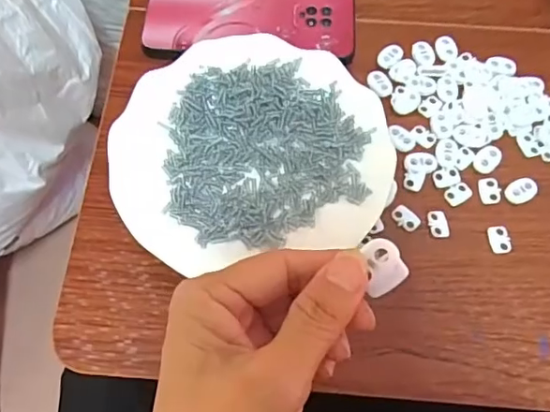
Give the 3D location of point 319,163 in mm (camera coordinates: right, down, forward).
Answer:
(30, -29, 368)

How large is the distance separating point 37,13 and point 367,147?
485 mm

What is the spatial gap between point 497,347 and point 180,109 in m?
0.262

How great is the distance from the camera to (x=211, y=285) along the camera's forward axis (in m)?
0.209

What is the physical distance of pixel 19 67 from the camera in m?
0.603

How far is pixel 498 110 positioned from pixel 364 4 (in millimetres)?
144

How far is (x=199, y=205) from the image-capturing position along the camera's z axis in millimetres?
352

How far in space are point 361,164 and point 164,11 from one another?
0.202m

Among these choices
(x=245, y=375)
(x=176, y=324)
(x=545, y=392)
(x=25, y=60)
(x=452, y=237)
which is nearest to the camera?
(x=245, y=375)

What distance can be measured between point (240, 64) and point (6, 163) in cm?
41.5

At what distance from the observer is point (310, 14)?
0.418m

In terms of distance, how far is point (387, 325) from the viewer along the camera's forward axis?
0.328 meters

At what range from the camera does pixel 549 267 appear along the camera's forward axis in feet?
1.150

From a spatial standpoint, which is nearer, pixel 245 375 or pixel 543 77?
pixel 245 375

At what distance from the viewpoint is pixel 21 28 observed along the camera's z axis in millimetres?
600

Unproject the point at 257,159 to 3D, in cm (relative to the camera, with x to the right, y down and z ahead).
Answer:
(-1.3, -3.2, 37.1)

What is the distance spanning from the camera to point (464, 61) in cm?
41.0

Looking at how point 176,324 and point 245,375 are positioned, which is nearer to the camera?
point 245,375

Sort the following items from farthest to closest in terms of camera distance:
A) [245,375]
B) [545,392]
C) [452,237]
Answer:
[452,237], [545,392], [245,375]

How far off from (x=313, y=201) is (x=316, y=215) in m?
0.012

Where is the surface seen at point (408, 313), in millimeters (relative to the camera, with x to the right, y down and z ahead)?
(83, 67, 334)

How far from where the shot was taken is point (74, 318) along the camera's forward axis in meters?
0.334
